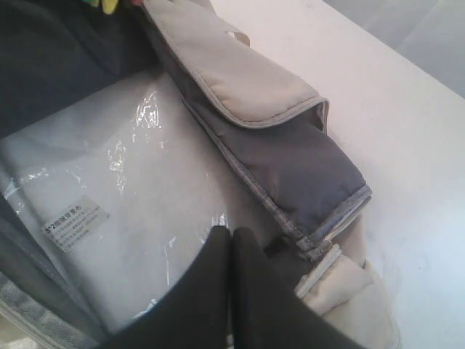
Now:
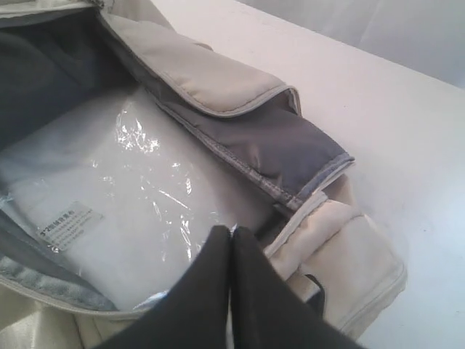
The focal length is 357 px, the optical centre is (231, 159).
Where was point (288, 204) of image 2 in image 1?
[298, 243]
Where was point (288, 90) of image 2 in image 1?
[321, 103]
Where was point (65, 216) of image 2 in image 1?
[71, 211]
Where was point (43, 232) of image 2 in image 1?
[48, 229]
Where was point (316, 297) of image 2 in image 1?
out of view
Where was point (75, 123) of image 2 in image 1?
[93, 106]
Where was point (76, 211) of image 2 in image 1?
[83, 207]
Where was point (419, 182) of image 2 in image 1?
[427, 215]
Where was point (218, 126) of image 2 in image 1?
[241, 139]
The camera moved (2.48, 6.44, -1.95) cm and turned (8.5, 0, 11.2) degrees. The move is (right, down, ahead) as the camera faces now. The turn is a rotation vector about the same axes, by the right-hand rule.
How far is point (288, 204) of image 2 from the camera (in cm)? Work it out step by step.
Match in image 1: (298, 243)
Lens distortion: small
Without the rotation = (298, 243) rotated by (-8.5, 0, -11.2) degrees = (322, 285)
Shift in y = 285 − 204 = 81 px
Pixels from centre = 285 − 159 = 126 px
Depth = (focal length × move down − pixels from centre × move ahead) ÷ shift = (357 × 6.44 − 126 × (-1.95)) ÷ 81 = (2299.08 − (-245.7)) ÷ 81 = 2544.78 ÷ 81 = 31.4 cm
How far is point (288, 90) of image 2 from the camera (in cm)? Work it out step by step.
Match in image 1: (321, 103)
Lens distortion: small
Without the rotation = (321, 103) rotated by (-8.5, 0, -11.2) degrees = (312, 140)
Shift in y = 140 − 90 = 50 px
Pixels from centre = 140 − 159 = -19 px
Depth = (focal length × move down − pixels from centre × move ahead) ÷ shift = (357 × 6.44 − (-19) × (-1.95)) ÷ 50 = (2299.08 − 37.05) ÷ 50 = 2262.03 ÷ 50 = 45.2 cm
